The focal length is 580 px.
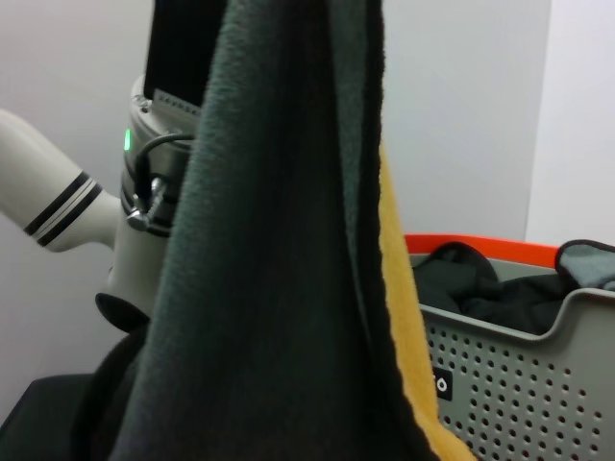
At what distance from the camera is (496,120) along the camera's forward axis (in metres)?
0.799

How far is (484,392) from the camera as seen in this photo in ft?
1.317

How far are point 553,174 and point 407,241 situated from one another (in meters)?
0.264

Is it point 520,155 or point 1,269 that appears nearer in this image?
point 1,269

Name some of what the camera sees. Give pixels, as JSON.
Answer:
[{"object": "towel", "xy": [280, 250]}]

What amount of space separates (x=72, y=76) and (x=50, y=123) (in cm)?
5.6

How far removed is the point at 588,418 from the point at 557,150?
0.513m

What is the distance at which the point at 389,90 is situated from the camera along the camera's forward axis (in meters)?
0.748

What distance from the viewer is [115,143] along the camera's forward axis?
0.649 metres

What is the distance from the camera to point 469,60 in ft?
2.556

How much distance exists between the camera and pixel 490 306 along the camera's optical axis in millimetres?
460

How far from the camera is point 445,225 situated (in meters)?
0.791

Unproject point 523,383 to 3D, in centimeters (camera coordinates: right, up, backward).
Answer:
(13.5, -9.8, -37.9)

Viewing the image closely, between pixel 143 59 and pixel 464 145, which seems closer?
pixel 143 59

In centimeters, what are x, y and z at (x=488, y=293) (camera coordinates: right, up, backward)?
(15.4, -5.4, -51.5)

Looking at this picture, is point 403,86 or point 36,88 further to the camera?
point 403,86

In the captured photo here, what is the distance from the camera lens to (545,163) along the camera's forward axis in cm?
80.3

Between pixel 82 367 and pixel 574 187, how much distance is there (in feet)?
2.120
